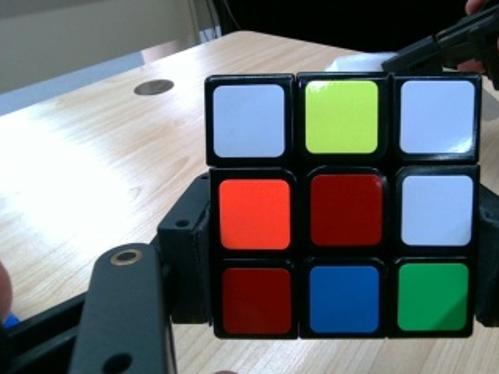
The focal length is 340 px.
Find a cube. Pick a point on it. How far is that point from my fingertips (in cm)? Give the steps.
Where the fingertips would meet: at (326, 193), depth ≈ 11.2 cm
Cube: at (343, 206), depth ≈ 7.5 cm
Ahead = object depth - fingertip depth = 7.5 - 11.2 = -3.7 cm
Right of the fingertips ≈ 0.1 cm
Down from the fingertips ≈ 0.2 cm
Total distance = √(ahead² + right² + down²) = √((-3.7)² + 0.1² + 0.2²) = 3.7 cm
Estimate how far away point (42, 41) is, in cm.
127.7
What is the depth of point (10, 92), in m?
1.257
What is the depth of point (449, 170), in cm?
7.4
